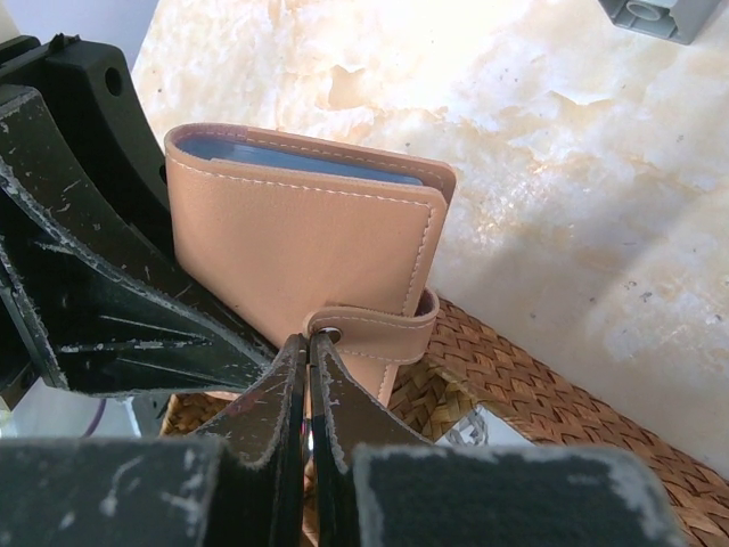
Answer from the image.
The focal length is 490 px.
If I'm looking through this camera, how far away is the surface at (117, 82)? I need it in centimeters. around 14.0 cm
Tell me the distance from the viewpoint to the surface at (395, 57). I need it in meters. around 0.292 m
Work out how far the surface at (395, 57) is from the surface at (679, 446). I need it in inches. around 9.4 in
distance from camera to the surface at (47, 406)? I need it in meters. around 0.631 m
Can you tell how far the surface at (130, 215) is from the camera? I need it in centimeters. around 15.6 cm
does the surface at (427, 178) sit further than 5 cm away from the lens yes
